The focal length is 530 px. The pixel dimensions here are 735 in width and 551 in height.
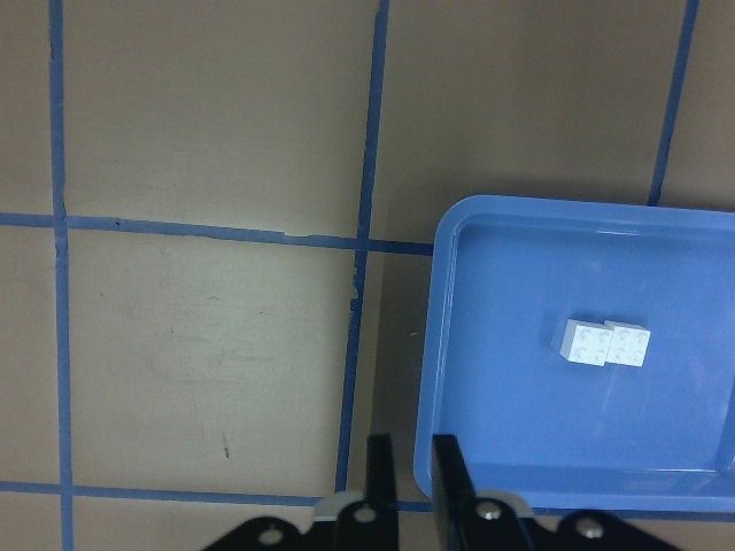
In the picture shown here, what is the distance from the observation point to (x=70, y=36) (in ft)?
1.309

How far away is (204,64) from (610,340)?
394mm

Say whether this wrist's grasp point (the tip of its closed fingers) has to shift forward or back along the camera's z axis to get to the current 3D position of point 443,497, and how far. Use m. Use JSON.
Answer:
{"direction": "back", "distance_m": 0.033}

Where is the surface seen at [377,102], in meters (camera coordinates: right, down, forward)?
(0.005, -0.138, 0.421)

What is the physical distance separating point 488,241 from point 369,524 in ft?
1.177

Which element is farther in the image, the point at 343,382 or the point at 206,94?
the point at 343,382

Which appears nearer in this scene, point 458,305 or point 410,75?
point 410,75

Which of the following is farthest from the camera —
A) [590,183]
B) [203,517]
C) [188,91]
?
[203,517]

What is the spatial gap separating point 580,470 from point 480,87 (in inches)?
13.81

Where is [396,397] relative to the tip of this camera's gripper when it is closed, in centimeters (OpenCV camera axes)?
(1.1, 4.9, 31.0)

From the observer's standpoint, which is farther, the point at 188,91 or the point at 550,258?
the point at 550,258

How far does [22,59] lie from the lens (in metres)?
0.401

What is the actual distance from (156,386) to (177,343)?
4.3 centimetres

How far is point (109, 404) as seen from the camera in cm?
45.7

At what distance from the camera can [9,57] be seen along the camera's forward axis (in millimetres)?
400

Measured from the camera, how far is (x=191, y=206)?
0.429 m

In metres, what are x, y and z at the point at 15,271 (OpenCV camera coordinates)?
(-0.288, -0.005, 0.431)

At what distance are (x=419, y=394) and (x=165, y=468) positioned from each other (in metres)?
0.236

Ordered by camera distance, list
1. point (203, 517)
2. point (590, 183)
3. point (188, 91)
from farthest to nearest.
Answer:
point (203, 517) → point (590, 183) → point (188, 91)

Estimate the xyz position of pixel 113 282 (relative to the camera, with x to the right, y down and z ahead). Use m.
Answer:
(-0.211, 0.004, 0.437)

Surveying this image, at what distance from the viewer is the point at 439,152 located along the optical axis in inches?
16.97

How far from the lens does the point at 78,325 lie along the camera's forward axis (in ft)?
1.453

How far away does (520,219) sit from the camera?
432mm

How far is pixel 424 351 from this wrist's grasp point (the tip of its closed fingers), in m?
0.274

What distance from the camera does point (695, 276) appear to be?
46.0 cm

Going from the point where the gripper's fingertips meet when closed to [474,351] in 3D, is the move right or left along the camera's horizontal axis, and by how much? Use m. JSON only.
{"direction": "right", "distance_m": 0.078}

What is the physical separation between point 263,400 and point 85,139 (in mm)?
255
